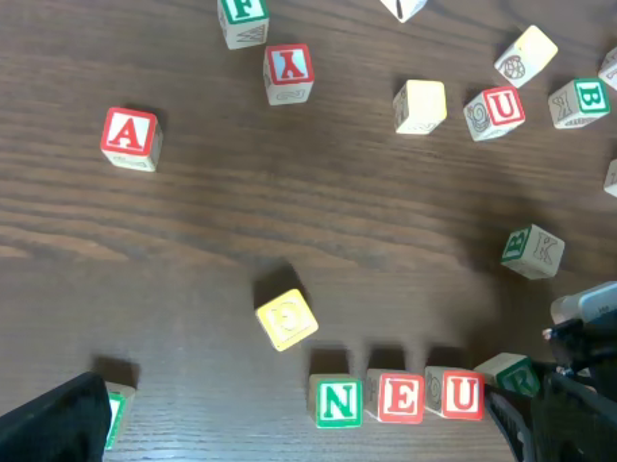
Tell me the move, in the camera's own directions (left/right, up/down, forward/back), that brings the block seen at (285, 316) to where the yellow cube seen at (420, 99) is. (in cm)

right by 10; up by 15; forward by 4

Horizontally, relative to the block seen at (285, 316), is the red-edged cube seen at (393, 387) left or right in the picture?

right

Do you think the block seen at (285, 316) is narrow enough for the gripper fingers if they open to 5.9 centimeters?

yes

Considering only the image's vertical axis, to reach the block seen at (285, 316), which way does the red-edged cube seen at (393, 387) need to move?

up

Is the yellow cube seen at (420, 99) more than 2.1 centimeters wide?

yes

